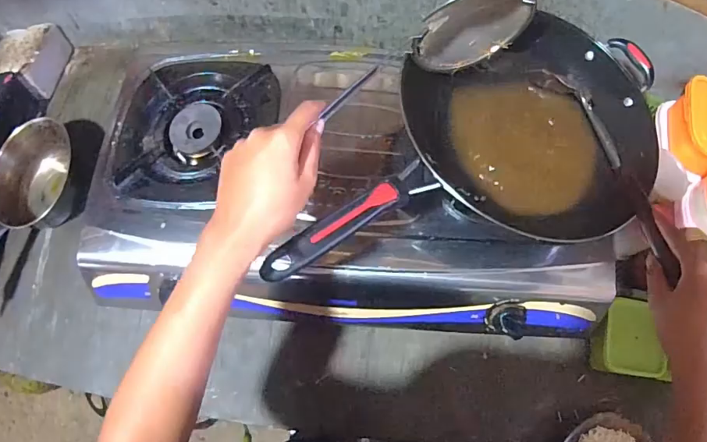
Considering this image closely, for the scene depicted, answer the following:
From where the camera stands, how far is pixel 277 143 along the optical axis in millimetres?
367

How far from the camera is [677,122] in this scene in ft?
2.086

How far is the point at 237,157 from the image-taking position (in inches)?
14.79

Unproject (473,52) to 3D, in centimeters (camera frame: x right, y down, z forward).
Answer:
(13.7, -20.6, 53.9)

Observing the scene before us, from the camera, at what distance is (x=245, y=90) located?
0.628 meters

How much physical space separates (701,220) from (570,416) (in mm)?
362

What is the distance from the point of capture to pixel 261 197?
14.20 inches

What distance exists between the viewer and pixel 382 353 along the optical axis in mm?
638

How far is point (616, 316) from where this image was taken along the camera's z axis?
57.7 centimetres

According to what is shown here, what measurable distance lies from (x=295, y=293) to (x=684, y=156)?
61.6 centimetres

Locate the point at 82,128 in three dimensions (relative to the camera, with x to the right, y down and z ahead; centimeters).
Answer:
(-49.1, -18.3, 76.2)

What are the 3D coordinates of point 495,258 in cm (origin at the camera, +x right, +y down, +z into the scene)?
(17.9, 4.6, 58.9)

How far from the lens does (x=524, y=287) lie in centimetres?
57.0

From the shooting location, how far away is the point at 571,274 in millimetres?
566
